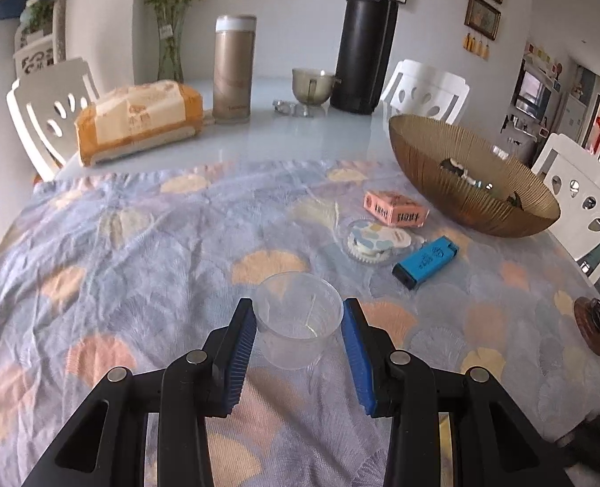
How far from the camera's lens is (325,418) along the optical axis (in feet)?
0.422

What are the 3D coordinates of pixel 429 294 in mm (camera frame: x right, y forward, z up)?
(107, 205, -43)

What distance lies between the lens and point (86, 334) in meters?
0.135

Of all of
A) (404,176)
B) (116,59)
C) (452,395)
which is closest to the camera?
(452,395)

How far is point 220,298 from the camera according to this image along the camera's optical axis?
0.588 feet

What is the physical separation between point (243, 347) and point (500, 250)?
313mm

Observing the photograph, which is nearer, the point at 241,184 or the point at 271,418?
the point at 271,418

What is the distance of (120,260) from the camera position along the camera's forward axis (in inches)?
7.31

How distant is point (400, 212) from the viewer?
0.236 metres

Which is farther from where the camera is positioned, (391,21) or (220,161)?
(391,21)

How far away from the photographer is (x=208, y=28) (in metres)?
0.666

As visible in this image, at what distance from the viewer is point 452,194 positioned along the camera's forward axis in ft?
0.758

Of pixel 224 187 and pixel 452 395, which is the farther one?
pixel 224 187

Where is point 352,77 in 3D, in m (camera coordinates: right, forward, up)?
(0.119, 0.526, 0.375)

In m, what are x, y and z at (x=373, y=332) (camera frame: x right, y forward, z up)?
(0.028, 0.096, -0.034)

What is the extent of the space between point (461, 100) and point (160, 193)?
2.588 feet

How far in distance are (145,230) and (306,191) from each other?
0.552 ft

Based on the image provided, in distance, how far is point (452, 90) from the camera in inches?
24.69

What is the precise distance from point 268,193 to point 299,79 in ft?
1.343

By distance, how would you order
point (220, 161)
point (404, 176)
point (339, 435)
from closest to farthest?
point (339, 435), point (220, 161), point (404, 176)

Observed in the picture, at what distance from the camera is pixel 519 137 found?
2937 millimetres

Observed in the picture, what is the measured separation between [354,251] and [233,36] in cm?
38.2

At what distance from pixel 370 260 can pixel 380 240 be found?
0.019 meters
